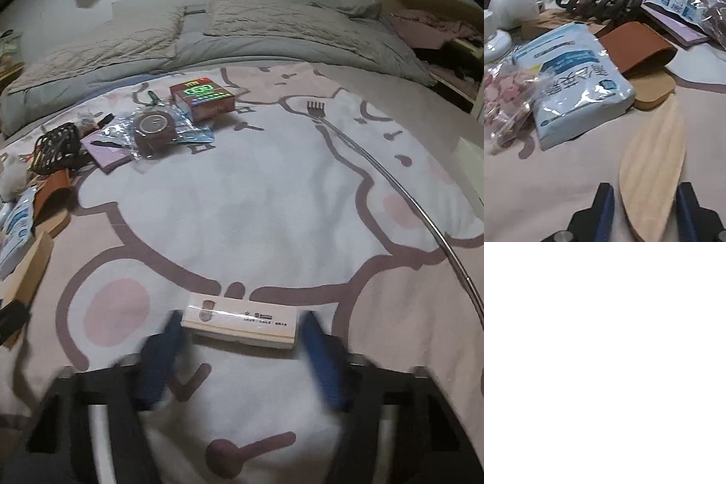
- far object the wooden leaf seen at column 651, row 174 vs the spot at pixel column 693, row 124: the spot at pixel column 693, row 124
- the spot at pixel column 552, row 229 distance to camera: 4 inches
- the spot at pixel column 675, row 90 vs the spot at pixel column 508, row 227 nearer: the spot at pixel column 508, row 227
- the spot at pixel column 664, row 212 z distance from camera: 4 inches
